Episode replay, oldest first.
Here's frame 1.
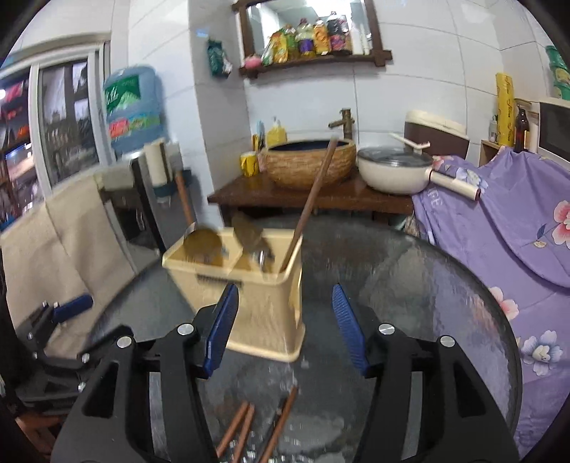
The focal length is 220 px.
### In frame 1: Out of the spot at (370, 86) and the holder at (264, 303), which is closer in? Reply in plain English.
The holder at (264, 303) is in front.

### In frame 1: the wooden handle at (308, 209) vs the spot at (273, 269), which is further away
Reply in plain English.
That would be the spot at (273, 269).

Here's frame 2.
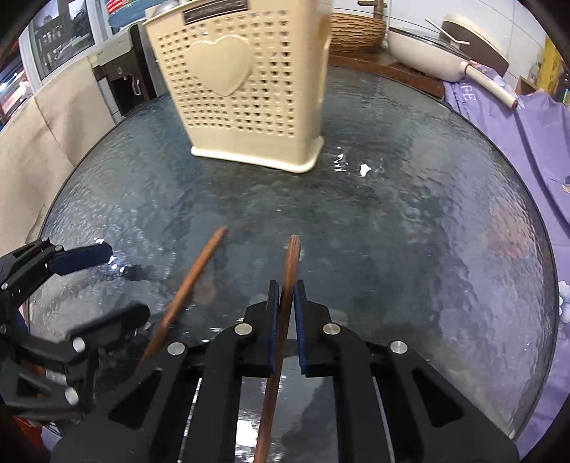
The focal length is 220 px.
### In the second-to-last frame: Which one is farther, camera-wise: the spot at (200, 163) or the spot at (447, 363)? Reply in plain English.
My answer is the spot at (200, 163).

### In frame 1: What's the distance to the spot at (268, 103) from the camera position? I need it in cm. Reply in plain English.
It's 103.9 cm away.

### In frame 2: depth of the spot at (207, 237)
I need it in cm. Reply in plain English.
I'd estimate 15.7 cm.

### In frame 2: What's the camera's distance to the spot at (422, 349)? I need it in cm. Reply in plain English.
About 10.4 cm from the camera.

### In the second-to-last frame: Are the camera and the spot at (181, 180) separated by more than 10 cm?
yes

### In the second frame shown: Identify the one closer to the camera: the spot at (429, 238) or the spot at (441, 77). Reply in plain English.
It's the spot at (429, 238).

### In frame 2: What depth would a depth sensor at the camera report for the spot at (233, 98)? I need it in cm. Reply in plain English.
14.5 cm.

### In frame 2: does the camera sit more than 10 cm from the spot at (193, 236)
yes

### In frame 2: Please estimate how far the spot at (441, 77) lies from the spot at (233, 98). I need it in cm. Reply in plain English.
The distance is about 65.2 cm.

